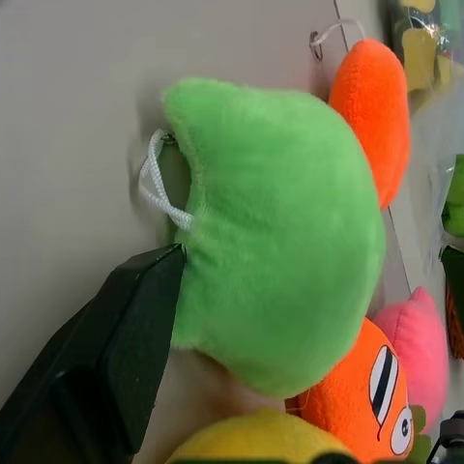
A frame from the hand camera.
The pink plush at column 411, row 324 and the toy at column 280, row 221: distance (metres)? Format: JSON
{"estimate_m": 0.18}
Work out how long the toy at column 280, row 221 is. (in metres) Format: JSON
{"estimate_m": 0.10}
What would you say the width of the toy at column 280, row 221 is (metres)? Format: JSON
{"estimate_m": 0.07}
